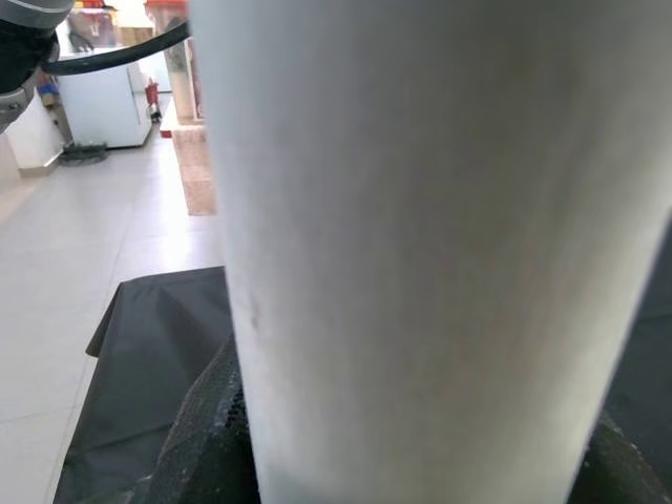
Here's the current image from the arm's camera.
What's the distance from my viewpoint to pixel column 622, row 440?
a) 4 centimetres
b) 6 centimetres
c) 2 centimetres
b
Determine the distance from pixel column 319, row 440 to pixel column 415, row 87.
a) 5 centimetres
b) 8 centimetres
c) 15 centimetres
a
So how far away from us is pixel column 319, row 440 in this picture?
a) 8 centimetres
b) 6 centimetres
b
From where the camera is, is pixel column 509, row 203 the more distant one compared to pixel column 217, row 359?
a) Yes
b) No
b
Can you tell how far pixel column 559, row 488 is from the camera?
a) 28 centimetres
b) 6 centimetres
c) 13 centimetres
b
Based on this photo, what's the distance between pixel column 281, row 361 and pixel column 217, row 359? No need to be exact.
2 centimetres
